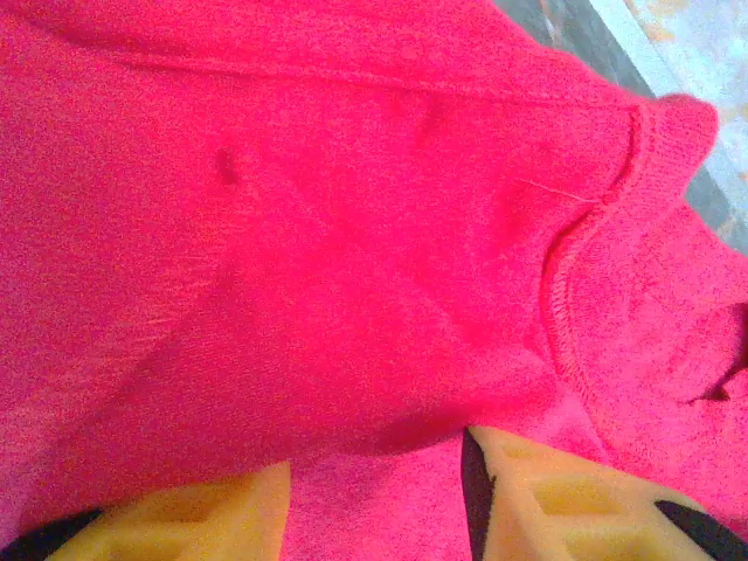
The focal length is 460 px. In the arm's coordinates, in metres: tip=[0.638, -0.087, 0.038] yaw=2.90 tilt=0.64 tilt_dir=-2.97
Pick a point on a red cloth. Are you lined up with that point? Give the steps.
Red cloth: at (305, 228)
Going straight down, the gripper lands at: (358, 438)
Offset right in the image ≈ -0.008 m
Offset up in the image ≈ 0.045 m
Image right, in the arm's axes = (cos(yaw), sin(yaw)) = (cos(2.90), sin(2.90)) = (-0.971, 0.239)
Image up, in the arm's axes = (-sin(yaw), cos(yaw)) = (-0.239, -0.971)
Move = offset right × image right + offset up × image up = -0.008 × (-0.971, 0.239) + 0.045 × (-0.239, -0.971) = (-0.003, -0.046) m
Target = tip + move = (0.638, -0.087) + (-0.003, -0.046) = (0.635, -0.133) m
Length of the move = √((-0.003)² + (-0.046)²) = 0.046 m
Lined up (within 0.02 m)? 0.046 ≥ 0.02, so no
